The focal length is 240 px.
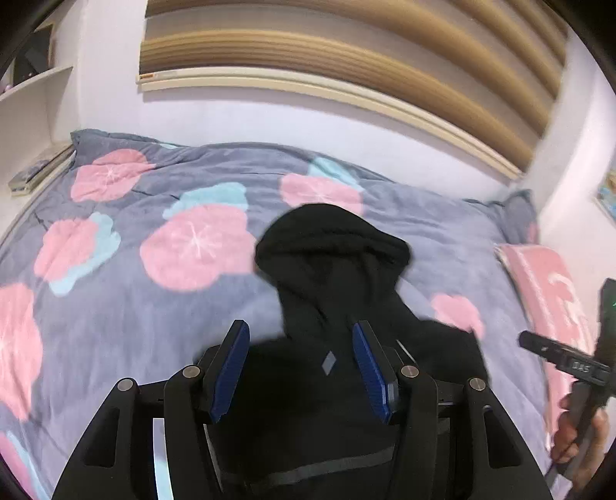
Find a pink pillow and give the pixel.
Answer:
(539, 277)

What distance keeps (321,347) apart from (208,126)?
66.3cm

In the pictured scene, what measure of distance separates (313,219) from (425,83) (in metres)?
0.53

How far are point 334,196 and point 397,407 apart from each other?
56.9 cm

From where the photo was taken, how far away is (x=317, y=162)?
64.7 cm

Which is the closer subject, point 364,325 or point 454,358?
point 364,325

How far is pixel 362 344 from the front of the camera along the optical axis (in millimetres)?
96

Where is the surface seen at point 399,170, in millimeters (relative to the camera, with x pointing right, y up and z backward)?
(311, 293, -699)

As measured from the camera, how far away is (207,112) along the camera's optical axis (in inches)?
21.78

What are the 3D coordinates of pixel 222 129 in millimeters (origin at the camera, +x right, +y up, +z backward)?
(-242, 385, -599)

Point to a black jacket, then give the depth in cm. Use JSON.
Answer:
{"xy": [331, 277], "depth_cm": 38.5}

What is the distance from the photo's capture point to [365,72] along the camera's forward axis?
0.47 m

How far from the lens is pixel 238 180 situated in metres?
0.54

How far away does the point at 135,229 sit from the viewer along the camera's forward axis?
15.67 inches

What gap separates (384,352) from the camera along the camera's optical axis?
0.286 feet

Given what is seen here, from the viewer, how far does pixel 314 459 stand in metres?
0.20

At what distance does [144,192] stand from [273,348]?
48.8 cm

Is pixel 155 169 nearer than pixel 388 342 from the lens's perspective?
No

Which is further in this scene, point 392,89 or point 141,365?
point 392,89
